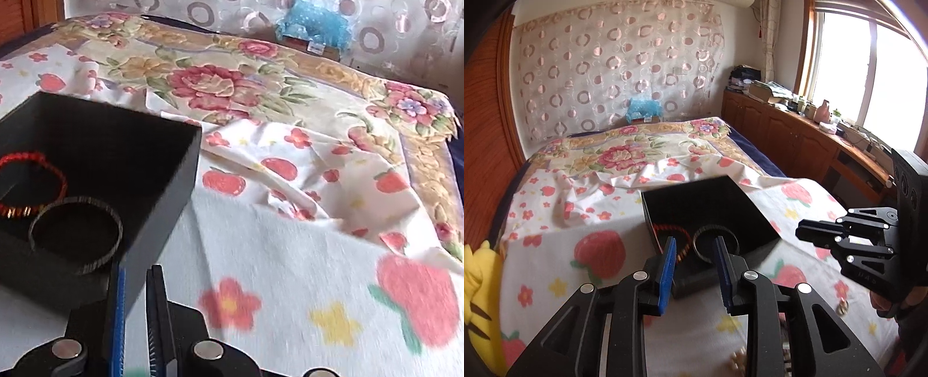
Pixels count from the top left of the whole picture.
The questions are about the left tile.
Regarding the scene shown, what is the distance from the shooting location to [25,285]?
6.36 inches

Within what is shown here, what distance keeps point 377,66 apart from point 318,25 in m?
0.38

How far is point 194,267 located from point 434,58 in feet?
6.54

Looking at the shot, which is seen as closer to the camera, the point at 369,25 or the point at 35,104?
the point at 35,104

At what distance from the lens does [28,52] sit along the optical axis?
90.4cm

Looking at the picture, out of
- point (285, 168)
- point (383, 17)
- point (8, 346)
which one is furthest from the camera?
point (383, 17)

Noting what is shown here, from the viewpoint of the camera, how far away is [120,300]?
0.10 m

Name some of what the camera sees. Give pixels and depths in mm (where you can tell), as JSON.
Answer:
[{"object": "black open box", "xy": [16, 259], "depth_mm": 145}, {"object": "dark bangle", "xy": [76, 201]}]

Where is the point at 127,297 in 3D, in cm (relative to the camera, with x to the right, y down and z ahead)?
(-5.1, 5.5, 17.4)

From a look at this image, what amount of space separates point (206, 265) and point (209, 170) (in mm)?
484

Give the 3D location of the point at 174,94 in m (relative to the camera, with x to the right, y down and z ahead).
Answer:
(-0.144, -0.245, 0.935)

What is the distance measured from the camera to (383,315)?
214 mm

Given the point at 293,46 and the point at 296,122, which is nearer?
the point at 296,122

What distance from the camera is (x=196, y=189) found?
0.27 m

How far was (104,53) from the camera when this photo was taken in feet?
3.41

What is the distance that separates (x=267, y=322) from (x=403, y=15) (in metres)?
1.92

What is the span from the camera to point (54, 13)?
6.162 feet

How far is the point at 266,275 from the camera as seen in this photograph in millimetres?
223
